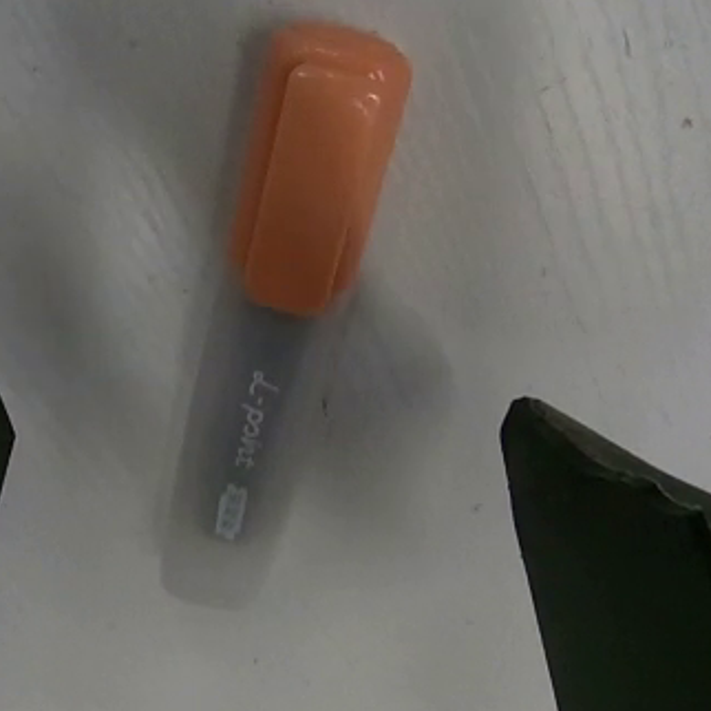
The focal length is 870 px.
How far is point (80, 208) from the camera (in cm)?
15.6
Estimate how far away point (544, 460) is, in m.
0.12
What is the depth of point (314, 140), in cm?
13.3
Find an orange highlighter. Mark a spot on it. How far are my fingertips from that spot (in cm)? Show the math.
Where the fingertips would meet: pixel (253, 416), depth ≈ 14.9 cm
Orange highlighter: pixel (330, 98), depth ≈ 13.1 cm
Forward = object depth - fingertip depth = 13.1 - 14.9 = -1.8 cm
Right of the fingertips ≈ 1.2 cm
Down from the fingertips ≈ -5.0 cm
Distance = √(forward² + right² + down²) = √((-1.8)² + 1.2² + (-5.0)²) = 5.4 cm
